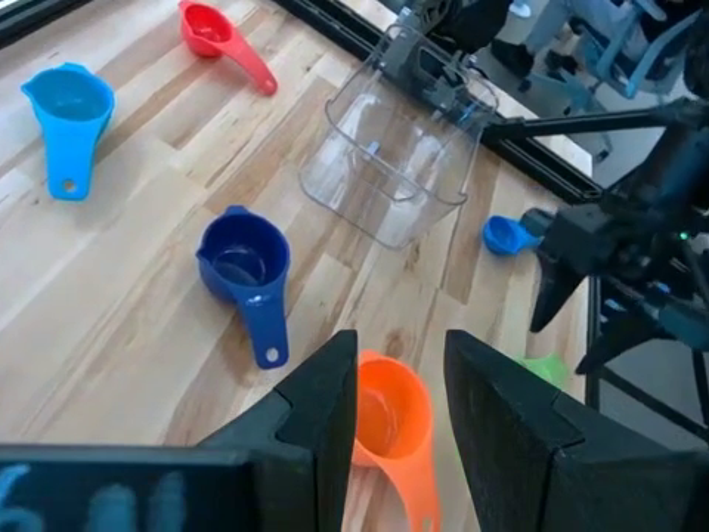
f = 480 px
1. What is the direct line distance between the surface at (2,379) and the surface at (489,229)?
Somewhere around 53 cm.
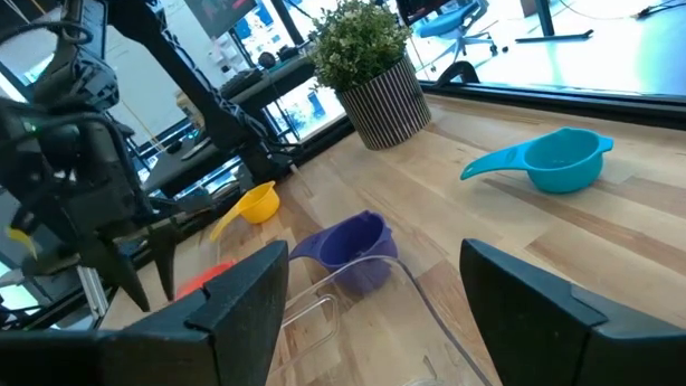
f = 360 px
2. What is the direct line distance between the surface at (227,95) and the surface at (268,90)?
Somewhere around 12 cm.
